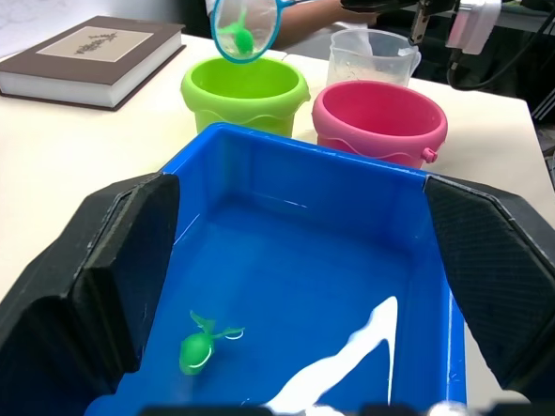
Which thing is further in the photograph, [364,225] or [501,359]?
[364,225]

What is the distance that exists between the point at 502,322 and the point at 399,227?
0.211 meters

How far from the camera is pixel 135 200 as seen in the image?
0.228 ft

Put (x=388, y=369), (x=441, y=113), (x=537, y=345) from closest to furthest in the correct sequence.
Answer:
(x=537, y=345), (x=388, y=369), (x=441, y=113)

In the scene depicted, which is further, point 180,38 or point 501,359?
point 180,38

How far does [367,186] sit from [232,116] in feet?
0.393

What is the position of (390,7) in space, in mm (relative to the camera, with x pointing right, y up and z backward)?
(106, 189, -340)

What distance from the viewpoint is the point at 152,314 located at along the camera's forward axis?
0.077 metres

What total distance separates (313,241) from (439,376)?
15.8cm

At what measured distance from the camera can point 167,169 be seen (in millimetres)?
238

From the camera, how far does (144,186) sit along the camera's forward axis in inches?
2.95

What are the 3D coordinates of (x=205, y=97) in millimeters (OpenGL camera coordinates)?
(-58, 89, -297)

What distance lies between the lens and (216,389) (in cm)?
19.5

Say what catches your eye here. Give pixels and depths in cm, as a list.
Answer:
- tub (199, 345): 20.1 cm

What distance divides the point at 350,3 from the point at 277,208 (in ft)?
0.736

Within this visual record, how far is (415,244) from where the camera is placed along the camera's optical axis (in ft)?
0.886

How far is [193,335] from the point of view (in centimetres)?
20.9

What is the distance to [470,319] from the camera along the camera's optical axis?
7.7 cm
